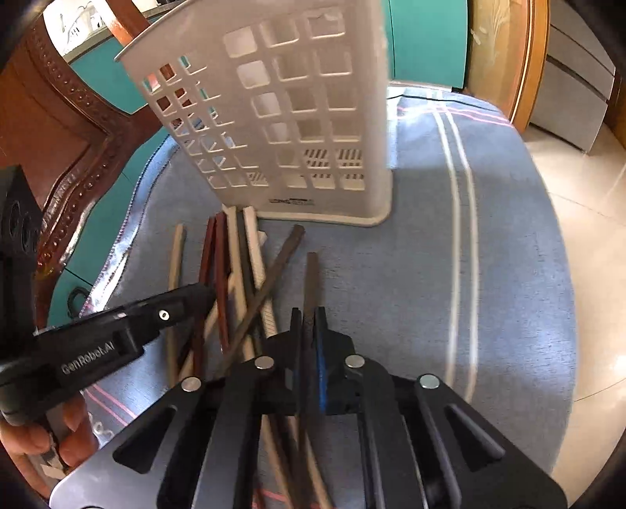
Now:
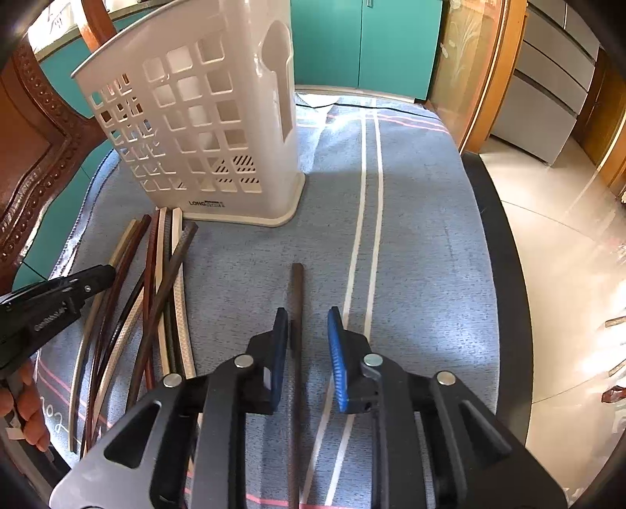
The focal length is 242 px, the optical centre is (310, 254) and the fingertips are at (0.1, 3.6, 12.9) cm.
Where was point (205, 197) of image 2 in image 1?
[291, 195]
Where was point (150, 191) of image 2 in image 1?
[219, 188]
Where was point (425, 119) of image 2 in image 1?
[490, 112]
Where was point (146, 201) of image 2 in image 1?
[208, 200]
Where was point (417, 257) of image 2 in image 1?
[510, 258]
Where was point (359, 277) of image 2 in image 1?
[463, 280]
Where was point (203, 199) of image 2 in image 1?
[288, 196]
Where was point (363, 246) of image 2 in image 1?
[463, 247]
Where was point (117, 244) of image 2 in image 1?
[174, 248]
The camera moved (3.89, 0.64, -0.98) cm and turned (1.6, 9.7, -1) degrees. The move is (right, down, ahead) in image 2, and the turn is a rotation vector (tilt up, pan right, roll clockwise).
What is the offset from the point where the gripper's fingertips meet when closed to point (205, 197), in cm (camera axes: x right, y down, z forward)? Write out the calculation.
Match in image 1: (291, 195)
Lens distortion: too large to triangulate
Depth: about 16.0 cm
Right of the camera: about -7.6 cm
Down from the camera: about -4.1 cm
From the fingertips = (right, down, depth) - fingertips = (-7.6, -4.1, 16.0) - (0.1, 3.6, 12.9) = (-7.7, -7.7, 3.1) cm
Would closing now pinch that exact spot? no
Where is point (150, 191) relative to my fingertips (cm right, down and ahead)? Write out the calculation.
Match in image 1: (219, 188)
Lens distortion: too large to triangulate
Depth: about 16.3 cm
Right of the camera: about -13.2 cm
Down from the camera: about -5.2 cm
From the fingertips = (right, down, depth) - fingertips = (-13.2, -5.2, 16.3) - (0.1, 3.6, 12.9) = (-13.3, -8.8, 3.4) cm
Would closing now pinch that exact spot? no
